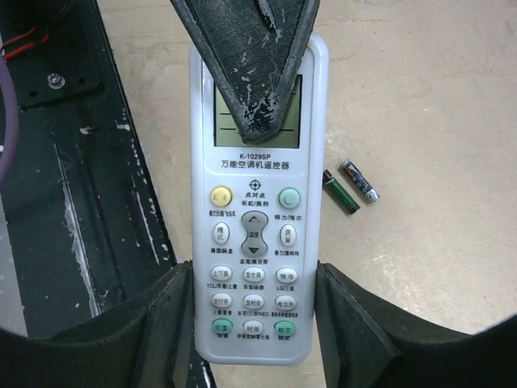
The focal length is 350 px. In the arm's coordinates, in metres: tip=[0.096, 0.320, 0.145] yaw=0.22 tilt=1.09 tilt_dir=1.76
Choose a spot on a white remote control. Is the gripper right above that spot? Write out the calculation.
White remote control: pixel (258, 185)
Spot straight below the gripper: (256, 260)
Error right in the picture ≈ -0.001 m
Error up in the picture ≈ 0.024 m
Picture right, in the arm's axes = (cos(yaw), sin(yaw)) = (cos(0.22), sin(0.22)) = (0.976, 0.218)
Picture up, in the arm's axes = (-sin(yaw), cos(yaw)) = (-0.218, 0.976)
Move = error right · picture right + error up · picture up = -0.001 · (0.976, 0.218) + 0.024 · (-0.218, 0.976) = (-0.006, 0.023) m
Goal = tip + move = (0.096, 0.320) + (-0.006, 0.023) = (0.090, 0.343) m
Distance to move = √((-0.006)² + 0.023²) = 0.024 m
Lined up (within 0.02 m)? 0.024 ≥ 0.02, so no
